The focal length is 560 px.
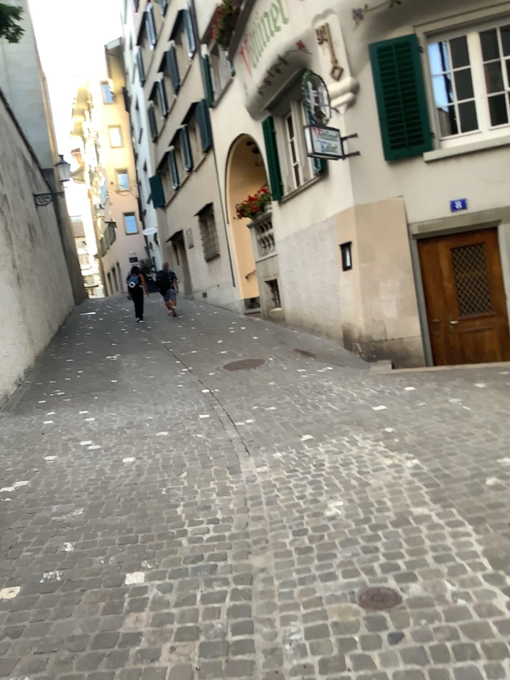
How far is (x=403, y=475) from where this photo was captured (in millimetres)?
3549

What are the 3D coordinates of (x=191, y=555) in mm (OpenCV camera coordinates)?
(-316, 1124, 2846)

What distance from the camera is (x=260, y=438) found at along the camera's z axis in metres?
4.81

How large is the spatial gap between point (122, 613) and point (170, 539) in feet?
2.25

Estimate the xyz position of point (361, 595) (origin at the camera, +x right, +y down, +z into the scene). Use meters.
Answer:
(0.43, 1.06, 2.27)

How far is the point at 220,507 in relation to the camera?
345 cm

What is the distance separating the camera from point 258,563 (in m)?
2.69

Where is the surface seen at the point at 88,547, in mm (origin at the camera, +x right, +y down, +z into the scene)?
(-895, 1157, 3039)

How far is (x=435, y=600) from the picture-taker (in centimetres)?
217

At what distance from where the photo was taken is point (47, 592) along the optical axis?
8.52 feet

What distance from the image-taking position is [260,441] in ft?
15.5

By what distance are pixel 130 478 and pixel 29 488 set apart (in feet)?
2.40

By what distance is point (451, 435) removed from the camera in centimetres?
428

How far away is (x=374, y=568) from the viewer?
97.4 inches

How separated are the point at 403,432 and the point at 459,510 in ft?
5.13

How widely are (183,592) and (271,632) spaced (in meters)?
0.50
